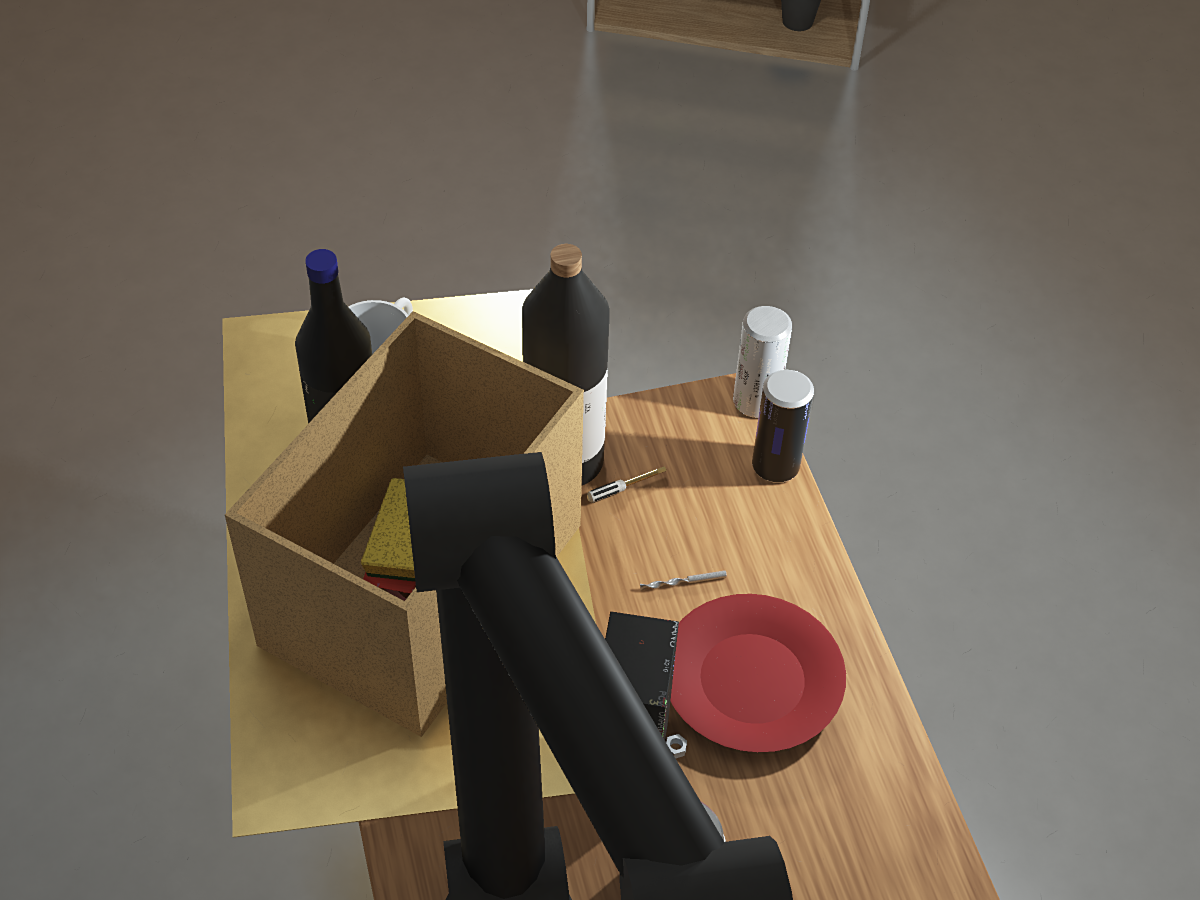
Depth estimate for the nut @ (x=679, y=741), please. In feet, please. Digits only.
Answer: 5.4
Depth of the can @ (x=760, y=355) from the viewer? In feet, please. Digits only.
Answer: 6.0
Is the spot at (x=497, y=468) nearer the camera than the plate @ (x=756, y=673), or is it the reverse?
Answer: spot at (x=497, y=468)
